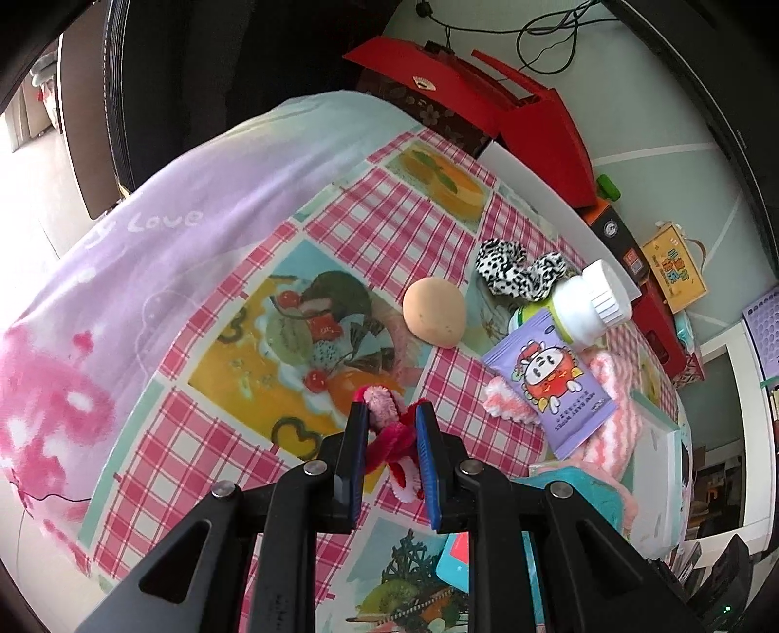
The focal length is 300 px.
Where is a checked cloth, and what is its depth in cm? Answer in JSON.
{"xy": [380, 220], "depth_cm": 22.7}
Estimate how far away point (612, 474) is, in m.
0.166
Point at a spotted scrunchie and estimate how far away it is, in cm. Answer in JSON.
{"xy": [515, 273], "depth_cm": 21.3}
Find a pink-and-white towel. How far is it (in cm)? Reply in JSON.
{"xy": [609, 429], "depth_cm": 17.5}
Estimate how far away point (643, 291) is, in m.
0.469
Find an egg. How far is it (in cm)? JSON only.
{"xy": [434, 311], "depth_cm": 19.5}
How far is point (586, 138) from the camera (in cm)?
48.9
